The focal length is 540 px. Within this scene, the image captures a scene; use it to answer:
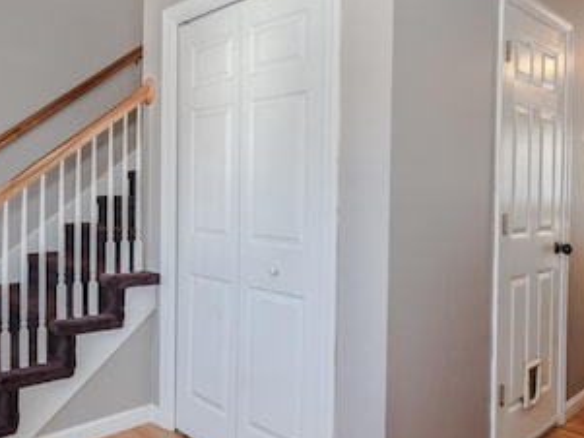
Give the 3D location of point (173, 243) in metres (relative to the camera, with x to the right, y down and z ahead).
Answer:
(-0.57, 0.11, 2.53)

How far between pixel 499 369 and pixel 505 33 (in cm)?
137

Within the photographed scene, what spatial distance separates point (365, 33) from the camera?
1770mm

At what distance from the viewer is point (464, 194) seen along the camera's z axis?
213cm

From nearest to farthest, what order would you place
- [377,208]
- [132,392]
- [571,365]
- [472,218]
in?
[377,208] → [472,218] → [132,392] → [571,365]

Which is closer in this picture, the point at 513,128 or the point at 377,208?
the point at 377,208

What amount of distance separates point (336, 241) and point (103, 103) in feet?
7.65

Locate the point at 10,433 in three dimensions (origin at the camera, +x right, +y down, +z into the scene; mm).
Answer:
(-1123, 856, 2038)

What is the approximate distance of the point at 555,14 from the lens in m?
2.78

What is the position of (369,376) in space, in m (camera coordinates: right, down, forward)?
(0.23, 0.50, 1.82)

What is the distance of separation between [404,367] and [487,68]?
46.9 inches

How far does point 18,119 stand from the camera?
3.14 metres

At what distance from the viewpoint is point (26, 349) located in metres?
2.14

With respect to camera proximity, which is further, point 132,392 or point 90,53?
point 90,53

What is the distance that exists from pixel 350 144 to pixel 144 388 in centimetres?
163

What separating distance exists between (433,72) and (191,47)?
1.09 metres

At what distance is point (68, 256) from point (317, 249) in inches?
66.0

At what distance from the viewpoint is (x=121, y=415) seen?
99.8 inches

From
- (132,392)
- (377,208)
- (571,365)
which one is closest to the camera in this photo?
(377,208)

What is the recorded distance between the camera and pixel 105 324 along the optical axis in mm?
2334

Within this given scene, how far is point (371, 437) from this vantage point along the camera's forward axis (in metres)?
1.82

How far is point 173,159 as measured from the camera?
249cm

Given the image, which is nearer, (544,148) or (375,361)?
(375,361)
